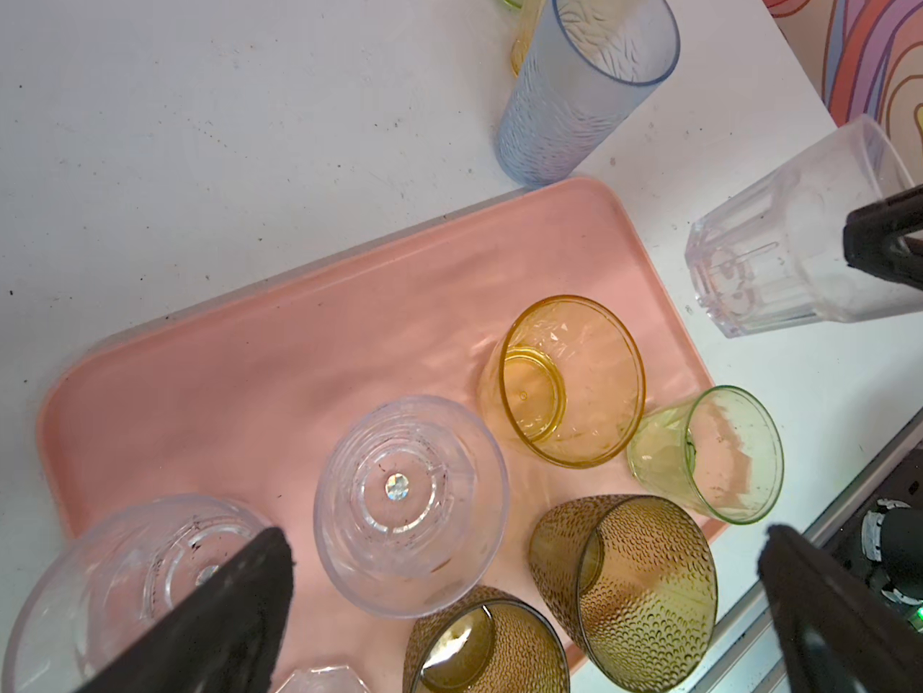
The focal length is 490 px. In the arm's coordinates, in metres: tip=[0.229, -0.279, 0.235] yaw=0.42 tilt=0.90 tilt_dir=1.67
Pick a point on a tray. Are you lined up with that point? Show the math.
Tray: pixel (221, 402)
Going straight down, the gripper lands at: (389, 509)
Error right in the image: about -0.096 m
Error up in the image: about 0.052 m
Image right, in the arm's axes = (cos(yaw), sin(yaw)) = (cos(0.42), sin(0.42)) = (0.913, 0.408)
Image up, in the arm's axes = (-sin(yaw), cos(yaw)) = (-0.408, 0.913)
Move = error right * image right + error up * image up = -0.096 * (0.913, 0.408) + 0.052 * (-0.408, 0.913) = (-0.109, 0.008) m
Goal = tip + move = (0.229, -0.279) + (-0.109, 0.008) = (0.120, -0.271) m
Length of the move = sqrt((-0.109)^2 + 0.008^2) = 0.109 m
Lined up (within 0.02 m)? 0.109 >= 0.02, so no
